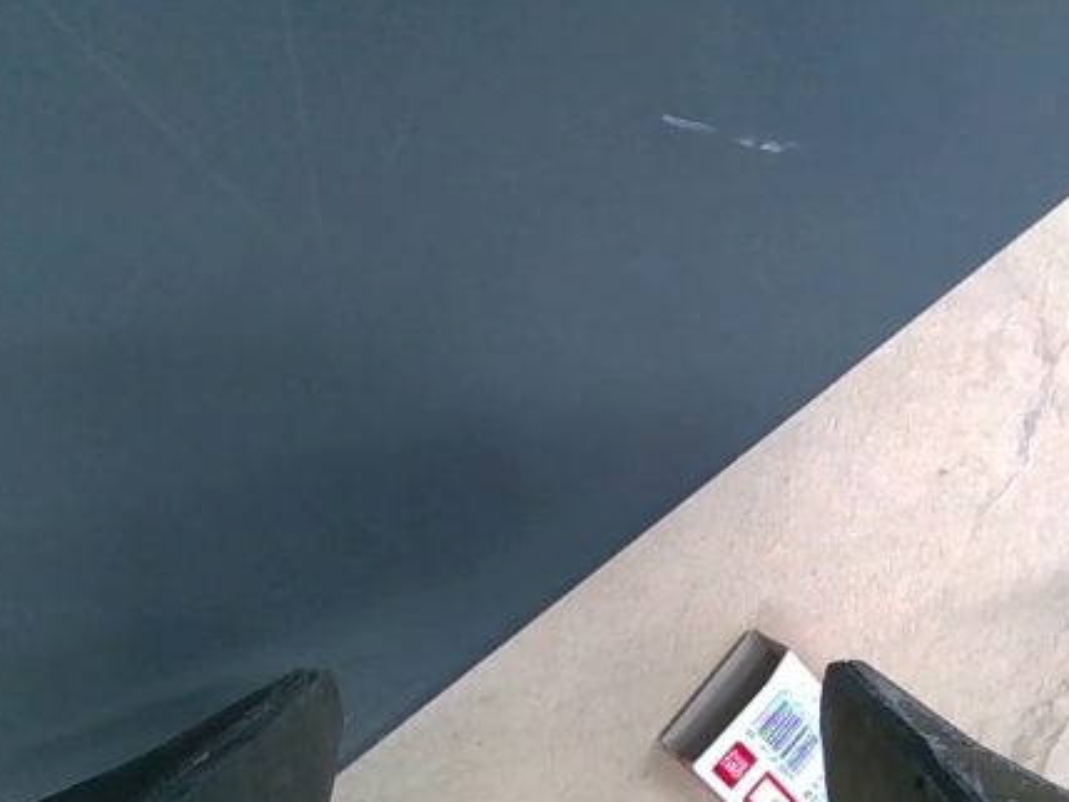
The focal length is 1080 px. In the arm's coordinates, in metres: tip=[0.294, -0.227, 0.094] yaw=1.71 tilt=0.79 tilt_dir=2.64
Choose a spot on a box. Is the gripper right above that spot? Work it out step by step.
Box: pixel (741, 735)
Spot straight below the gripper: (470, 608)
Error right in the image ≈ 0.080 m
Error up in the image ≈ -0.055 m
Image right, in the arm's axes = (cos(yaw), sin(yaw)) = (cos(1.71), sin(1.71)) = (-0.139, 0.990)
Image up, in the arm's axes = (-sin(yaw), cos(yaw)) = (-0.990, -0.139)
Move = error right * image right + error up * image up = 0.080 * (-0.139, 0.990) + (-0.055) * (-0.990, -0.139) = (0.043, 0.087) m
Target = tip + move = (0.294, -0.227) + (0.043, 0.087) = (0.337, -0.140) m
Distance to move = sqrt(0.043^2 + 0.087^2) = 0.097 m
Lined up (within 0.02 m)? 0.097 >= 0.02, so no
